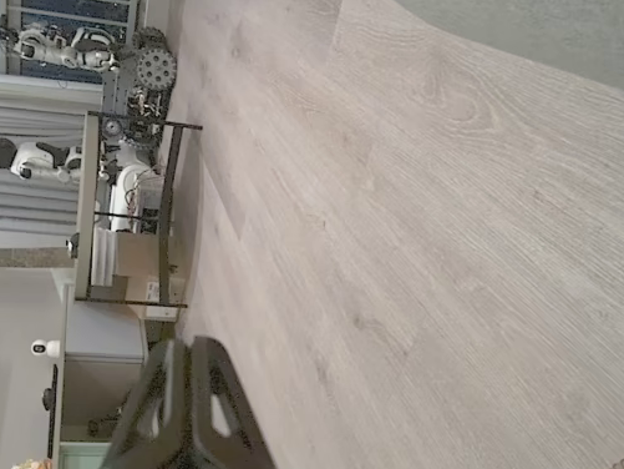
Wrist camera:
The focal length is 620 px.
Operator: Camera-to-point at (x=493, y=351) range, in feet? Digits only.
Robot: 2.6
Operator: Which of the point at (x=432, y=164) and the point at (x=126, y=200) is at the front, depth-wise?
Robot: point at (x=432, y=164)
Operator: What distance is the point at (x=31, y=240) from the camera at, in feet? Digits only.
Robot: 10.8
